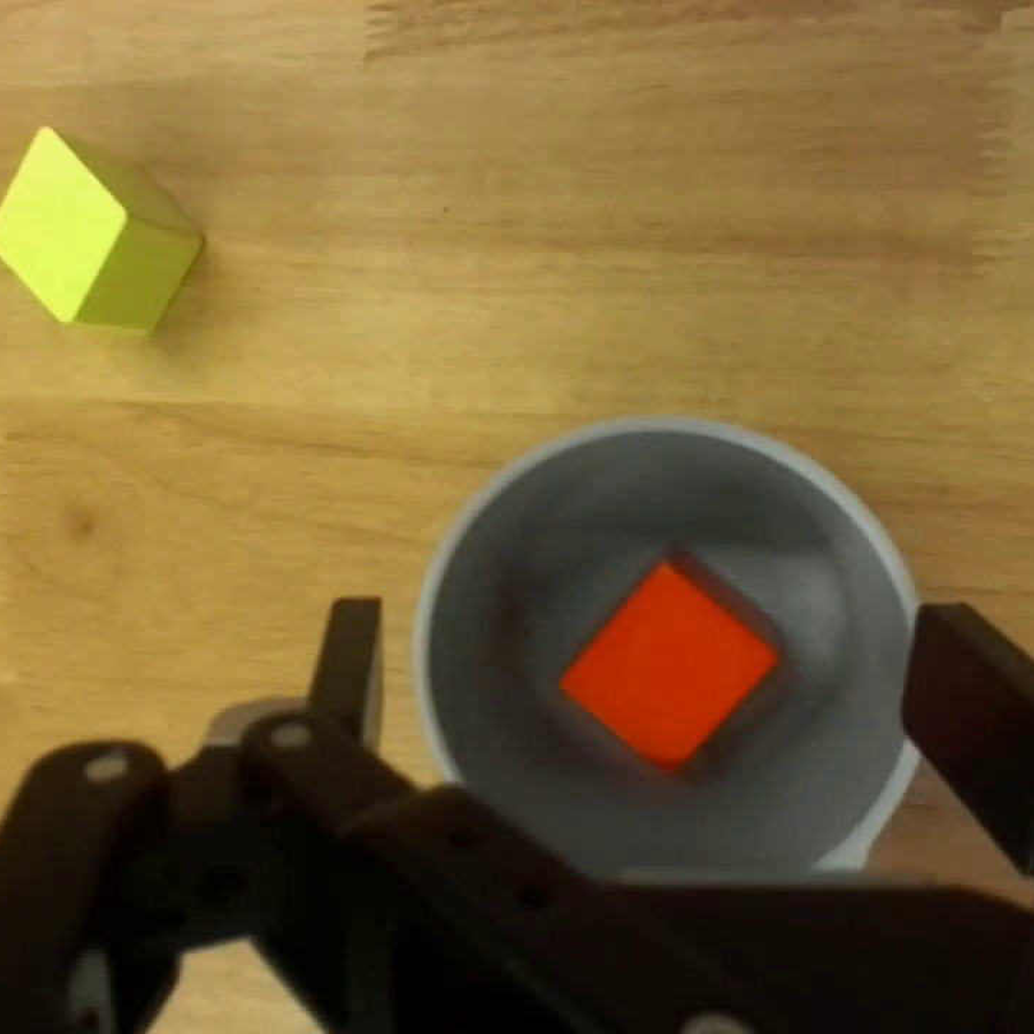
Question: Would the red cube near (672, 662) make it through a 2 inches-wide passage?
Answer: Yes.

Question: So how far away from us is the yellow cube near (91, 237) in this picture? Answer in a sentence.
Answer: The camera is separated from the yellow cube near (91, 237) by 8.8 inches.

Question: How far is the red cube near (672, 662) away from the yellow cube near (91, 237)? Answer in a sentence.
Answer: From the red cube near (672, 662) to the yellow cube near (91, 237) it is 5.9 inches.

